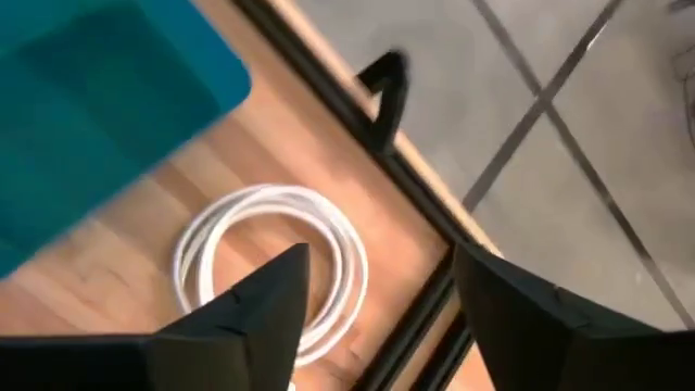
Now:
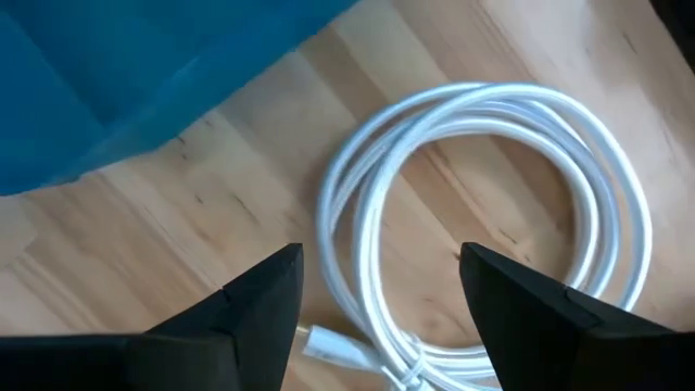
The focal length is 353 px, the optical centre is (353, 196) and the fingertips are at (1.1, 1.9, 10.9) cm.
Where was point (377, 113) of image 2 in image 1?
[205, 207]
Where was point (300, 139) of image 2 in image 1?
[155, 228]
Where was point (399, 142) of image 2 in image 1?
[219, 223]
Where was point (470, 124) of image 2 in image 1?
[266, 208]
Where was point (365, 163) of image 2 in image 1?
[201, 237]
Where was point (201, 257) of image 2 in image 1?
[86, 318]
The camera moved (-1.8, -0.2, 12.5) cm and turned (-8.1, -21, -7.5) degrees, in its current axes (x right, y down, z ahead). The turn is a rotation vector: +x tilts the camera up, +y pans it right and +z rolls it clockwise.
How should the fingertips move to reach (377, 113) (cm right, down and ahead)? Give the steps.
In image 1: (205, 207)
Lens distortion: small
With the camera's turn undone = (205, 207) rotated by (8.1, 21, 7.5) degrees = (344, 148)
Parallax in y = 148 - 113 = 35 px
Pixels from centre = 148 - 196 = -48 px
Depth = (focal length × move down - pixels from centre × move ahead) / parallax = (353 × (-0.2) - (-48) × 12.5) / 35 = (-70.6 - (-600)) / 35 = 529.4 / 35 = 15.1 cm
Right of the camera = (x - centre x) × depth / focal length = (377 - 353) × 15.1 / 353 = 1.0 cm
Down from the camera = (y - centre y) × depth / focal length = (113 - 196) × 15.1 / 353 = -3.6 cm
Offset = (right, down, depth) - fingertips = (1.0, -3.6, 15.1) - (1.1, 1.9, 10.9) = (-0.1, -5.5, 4.2) cm
Between the fingers? no
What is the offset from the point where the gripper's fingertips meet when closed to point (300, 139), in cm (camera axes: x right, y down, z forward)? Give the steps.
In image 1: (155, 228)
Lens distortion: small
With the camera's turn undone = (155, 228) rotated by (8.1, 21, 7.5) degrees = (302, 162)
Parallax in y = 162 - 139 = 23 px
Pixels from centre = 162 - 196 = -34 px
Depth = (focal length × move down - pixels from centre × move ahead) / parallax = (353 × (-0.2) - (-34) × 12.5) / 23 = (-70.6 - (-425)) / 23 = 354.4 / 23 = 15.4 cm
Right of the camera = (x - centre x) × depth / focal length = (300 - 353) × 15.4 / 353 = -2.3 cm
Down from the camera = (y - centre y) × depth / focal length = (139 - 196) × 15.4 / 353 = -2.5 cm
Offset = (right, down, depth) - fingertips = (-2.3, -2.5, 15.4) - (1.1, 1.9, 10.9) = (-3.4, -4.4, 4.5) cm
Between the fingers? no
